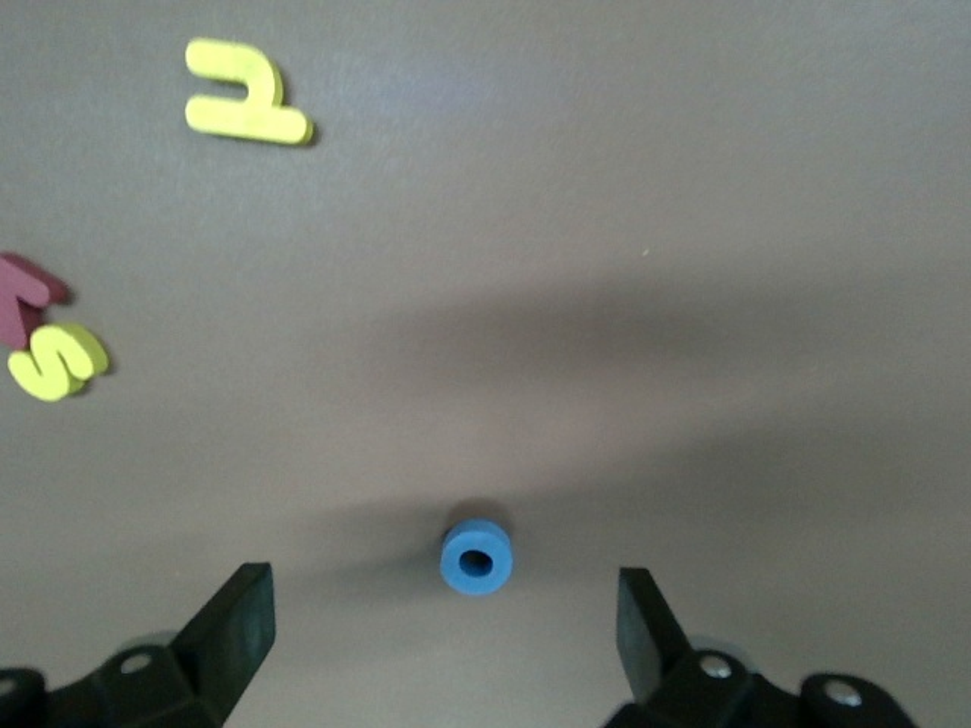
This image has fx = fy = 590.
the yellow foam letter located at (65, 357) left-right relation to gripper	left
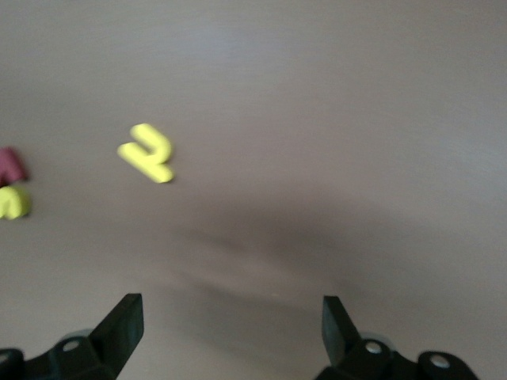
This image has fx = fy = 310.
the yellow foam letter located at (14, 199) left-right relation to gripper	left
